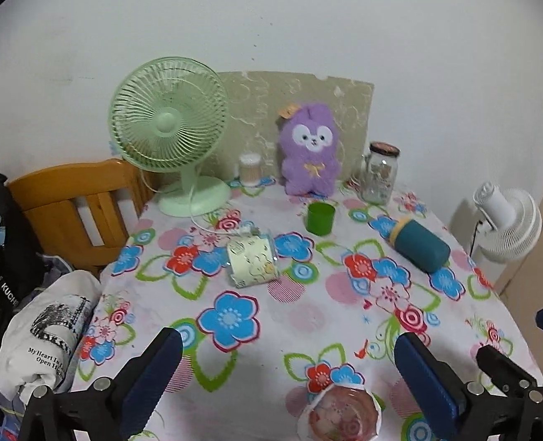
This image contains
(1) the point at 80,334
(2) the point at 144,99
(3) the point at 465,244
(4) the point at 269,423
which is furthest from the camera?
(3) the point at 465,244

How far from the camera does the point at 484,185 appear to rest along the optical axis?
0.624 m

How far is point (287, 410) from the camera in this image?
0.216 meters

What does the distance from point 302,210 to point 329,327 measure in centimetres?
29.2

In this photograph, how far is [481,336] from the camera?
0.879 ft

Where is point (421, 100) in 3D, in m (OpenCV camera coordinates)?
(0.414, -0.362, 0.582)

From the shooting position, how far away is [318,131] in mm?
562

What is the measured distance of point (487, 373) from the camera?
0.319 ft

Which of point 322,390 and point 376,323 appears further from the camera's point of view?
point 376,323

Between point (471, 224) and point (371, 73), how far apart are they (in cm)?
76.0

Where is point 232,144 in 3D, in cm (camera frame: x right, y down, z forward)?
(-10.0, -19.7, 63.3)

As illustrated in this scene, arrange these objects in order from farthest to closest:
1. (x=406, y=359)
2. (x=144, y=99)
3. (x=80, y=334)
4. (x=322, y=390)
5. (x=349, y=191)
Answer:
(x=349, y=191) > (x=80, y=334) > (x=144, y=99) > (x=322, y=390) > (x=406, y=359)

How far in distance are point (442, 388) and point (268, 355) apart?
0.252 meters

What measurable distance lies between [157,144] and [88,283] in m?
0.422

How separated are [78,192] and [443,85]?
3.620 feet

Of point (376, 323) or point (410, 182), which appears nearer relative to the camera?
point (376, 323)

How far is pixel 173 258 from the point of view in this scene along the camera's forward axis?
16.55 inches

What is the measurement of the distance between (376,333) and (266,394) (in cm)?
16.7

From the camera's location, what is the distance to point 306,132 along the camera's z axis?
560 mm

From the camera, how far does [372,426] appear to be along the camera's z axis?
149mm

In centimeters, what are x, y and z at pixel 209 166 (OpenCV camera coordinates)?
(-16.4, -14.7, 65.7)

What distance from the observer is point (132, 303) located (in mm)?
332

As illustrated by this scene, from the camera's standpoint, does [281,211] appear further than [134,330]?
Yes
